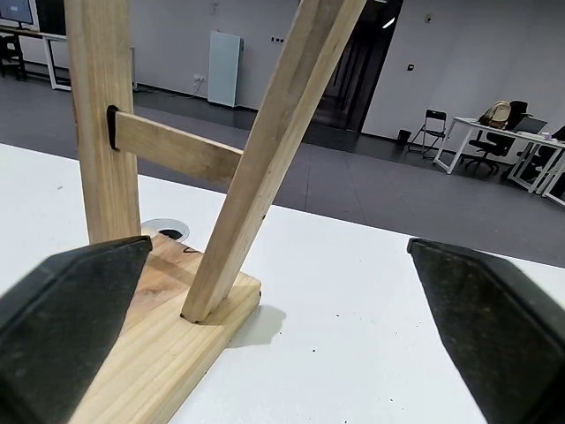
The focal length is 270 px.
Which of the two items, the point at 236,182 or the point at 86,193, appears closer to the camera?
the point at 236,182

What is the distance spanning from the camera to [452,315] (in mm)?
73

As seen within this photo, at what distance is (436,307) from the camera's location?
0.263ft

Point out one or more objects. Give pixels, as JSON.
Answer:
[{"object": "white cabinet", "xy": [225, 70]}]

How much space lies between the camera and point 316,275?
304 mm

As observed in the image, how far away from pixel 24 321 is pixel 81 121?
0.648 ft

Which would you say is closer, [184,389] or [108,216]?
[184,389]

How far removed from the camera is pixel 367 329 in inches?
9.79

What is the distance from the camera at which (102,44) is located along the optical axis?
0.608ft

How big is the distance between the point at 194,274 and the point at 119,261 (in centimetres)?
17.3

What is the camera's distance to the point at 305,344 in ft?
0.729

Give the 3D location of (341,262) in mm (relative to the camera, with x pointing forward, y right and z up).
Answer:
(332, 75, -44)

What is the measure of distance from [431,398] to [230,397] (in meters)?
0.149

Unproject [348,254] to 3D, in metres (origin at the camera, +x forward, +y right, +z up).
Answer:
(0.349, 0.088, -0.036)

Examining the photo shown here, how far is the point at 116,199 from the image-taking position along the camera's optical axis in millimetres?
228

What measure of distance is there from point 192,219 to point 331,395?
0.855 feet

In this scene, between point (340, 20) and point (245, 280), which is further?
point (245, 280)

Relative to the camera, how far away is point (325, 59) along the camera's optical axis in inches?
5.15
